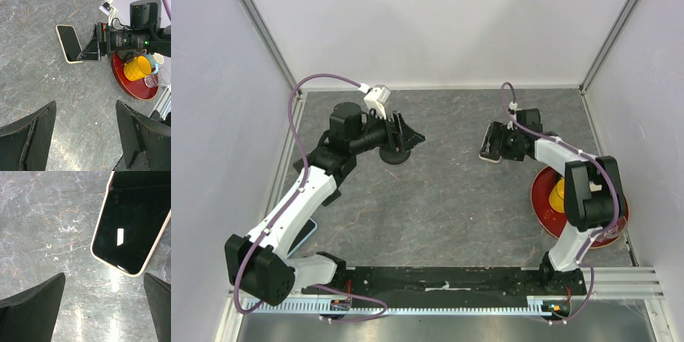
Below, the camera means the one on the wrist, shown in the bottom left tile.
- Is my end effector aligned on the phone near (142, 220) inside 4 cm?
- Nope
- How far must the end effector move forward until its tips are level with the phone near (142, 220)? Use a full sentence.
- For the fingertips to be even with the phone near (142, 220), the arm must advance 1.8 in.
